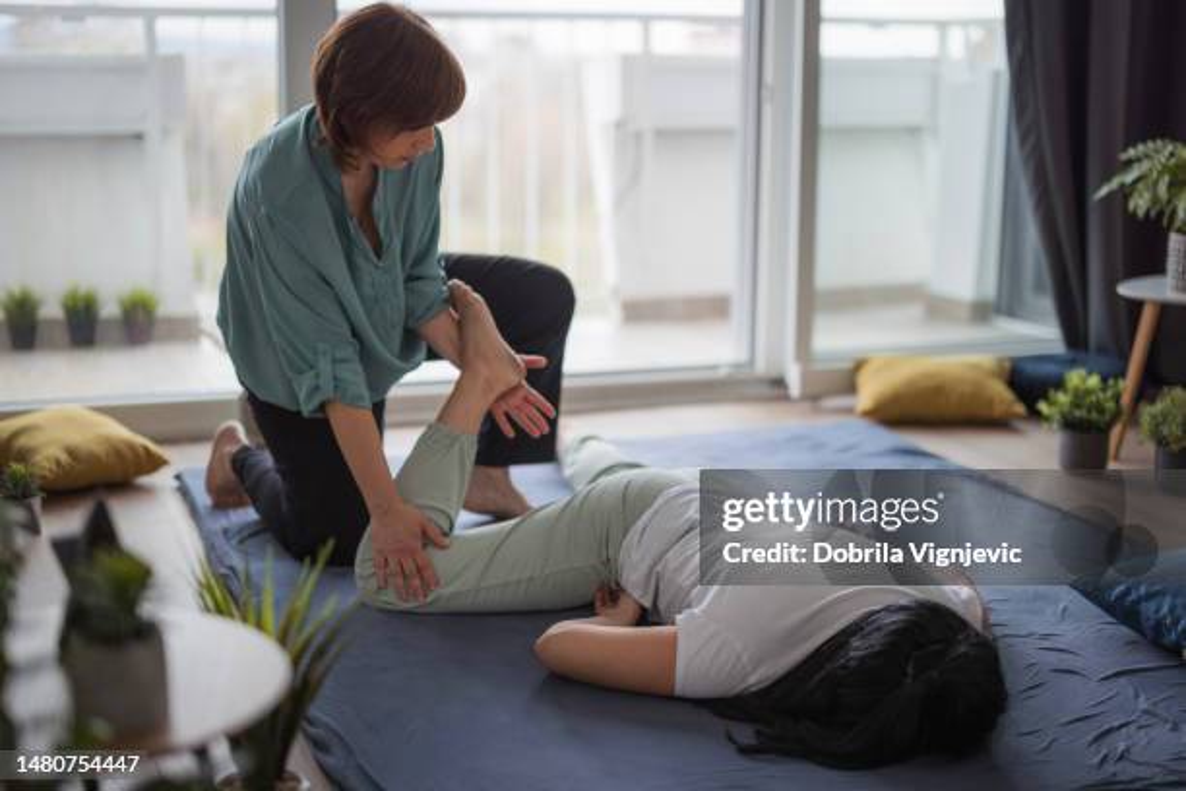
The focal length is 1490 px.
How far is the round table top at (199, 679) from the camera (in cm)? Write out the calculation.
Opposite edges: (12, 679), (291, 679)
Real size: about 22.6 cm
Apparent size = 291 - 12 = 279 px
Depth = focal length * real size / apparent size = 1490 * 22.6 / 279 = 120.7 cm
